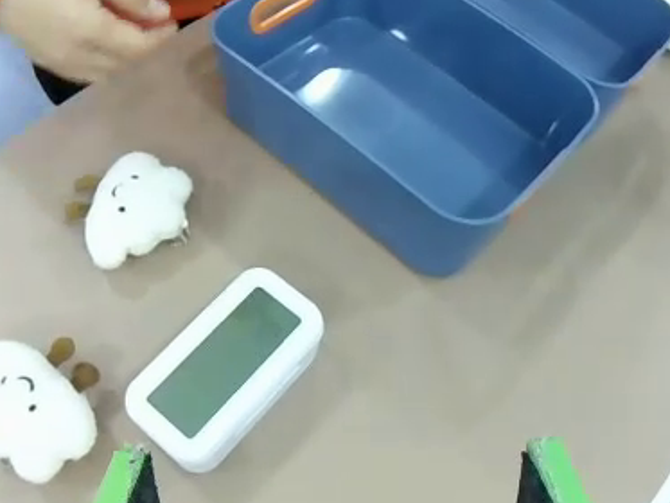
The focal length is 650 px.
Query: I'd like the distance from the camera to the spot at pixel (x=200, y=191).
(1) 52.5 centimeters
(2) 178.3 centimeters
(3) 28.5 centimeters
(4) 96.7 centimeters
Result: (1) 52.5 centimeters
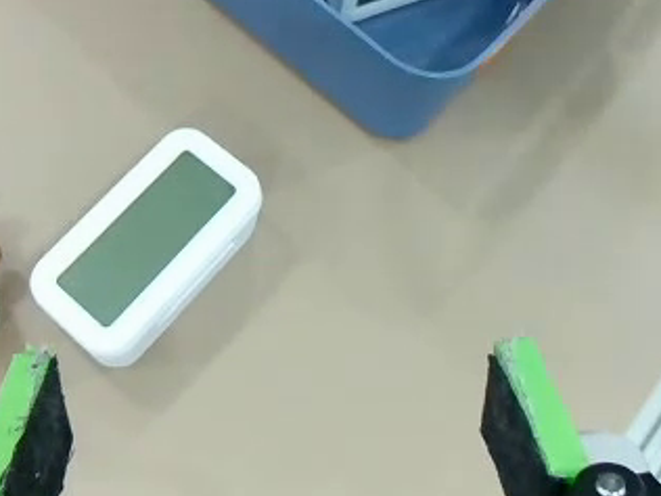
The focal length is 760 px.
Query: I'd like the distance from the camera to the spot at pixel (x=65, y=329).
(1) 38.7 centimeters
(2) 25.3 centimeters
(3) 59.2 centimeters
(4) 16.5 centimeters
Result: (1) 38.7 centimeters
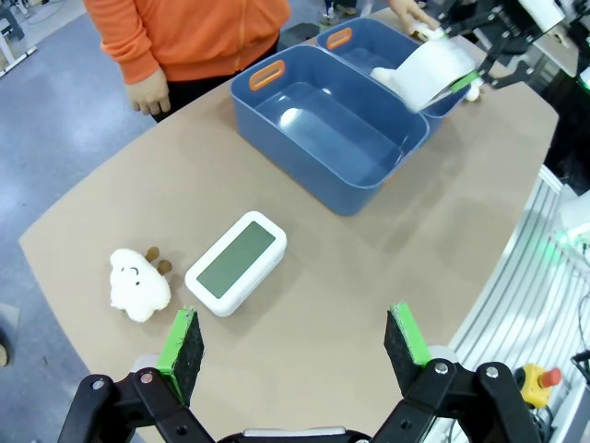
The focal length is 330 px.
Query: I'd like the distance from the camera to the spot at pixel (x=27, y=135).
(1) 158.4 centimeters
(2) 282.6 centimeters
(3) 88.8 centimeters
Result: (1) 158.4 centimeters
